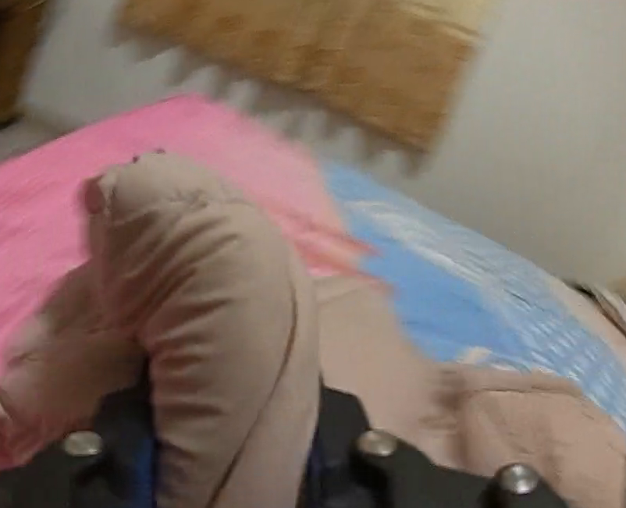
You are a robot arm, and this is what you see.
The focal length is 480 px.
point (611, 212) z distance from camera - 223.2cm
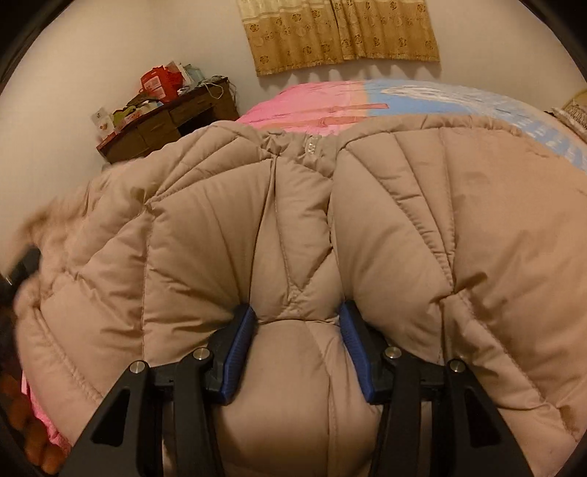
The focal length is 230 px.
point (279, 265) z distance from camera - 11.4cm
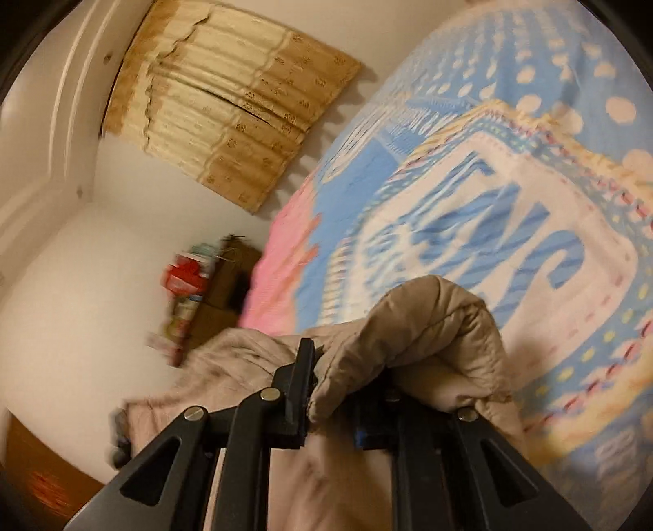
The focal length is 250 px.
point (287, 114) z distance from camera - 141.7cm
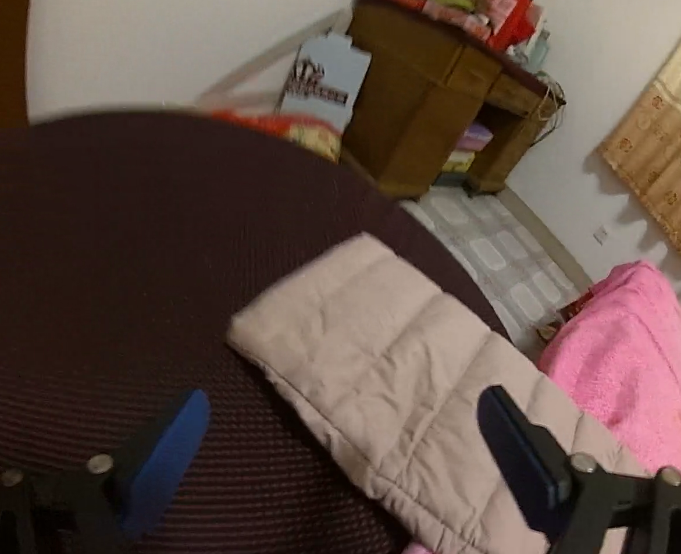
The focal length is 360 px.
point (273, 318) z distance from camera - 15.2cm
